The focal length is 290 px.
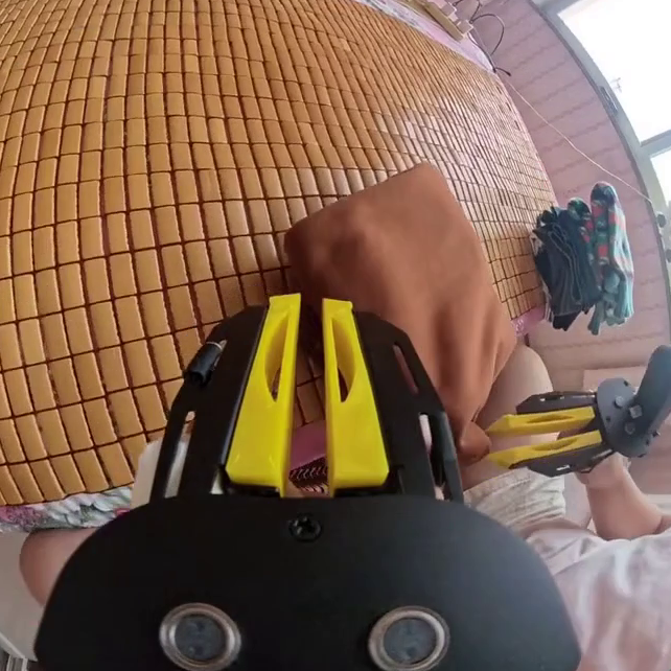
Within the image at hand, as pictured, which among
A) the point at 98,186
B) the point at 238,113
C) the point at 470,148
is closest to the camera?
the point at 98,186

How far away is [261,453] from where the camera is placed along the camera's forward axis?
0.068 metres

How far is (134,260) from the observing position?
201mm

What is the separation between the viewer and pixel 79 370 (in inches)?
6.90

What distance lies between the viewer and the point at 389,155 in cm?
35.3

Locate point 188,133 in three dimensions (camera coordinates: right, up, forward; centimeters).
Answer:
(-14.6, 19.8, 22.4)

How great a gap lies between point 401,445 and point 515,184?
2.495ft

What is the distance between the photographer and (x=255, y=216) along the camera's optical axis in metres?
0.257

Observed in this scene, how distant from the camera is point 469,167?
18.34 inches

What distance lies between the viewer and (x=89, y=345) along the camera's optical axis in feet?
0.592

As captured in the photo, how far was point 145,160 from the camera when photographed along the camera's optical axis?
0.663 feet

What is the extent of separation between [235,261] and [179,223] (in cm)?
6.2

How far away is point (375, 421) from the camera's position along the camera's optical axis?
0.251ft

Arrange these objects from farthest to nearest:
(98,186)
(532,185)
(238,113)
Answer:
(532,185)
(238,113)
(98,186)

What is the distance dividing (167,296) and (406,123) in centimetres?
43.3

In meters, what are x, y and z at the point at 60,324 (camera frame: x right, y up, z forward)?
(-0.214, 0.001, 0.167)

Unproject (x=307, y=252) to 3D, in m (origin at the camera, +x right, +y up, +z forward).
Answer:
(-0.021, 0.064, 0.219)

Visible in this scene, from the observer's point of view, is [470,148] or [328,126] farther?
[470,148]

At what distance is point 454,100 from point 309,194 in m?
0.503

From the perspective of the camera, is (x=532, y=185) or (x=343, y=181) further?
(x=532, y=185)

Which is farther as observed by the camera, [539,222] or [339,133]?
[539,222]

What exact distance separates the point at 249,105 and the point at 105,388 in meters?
0.326
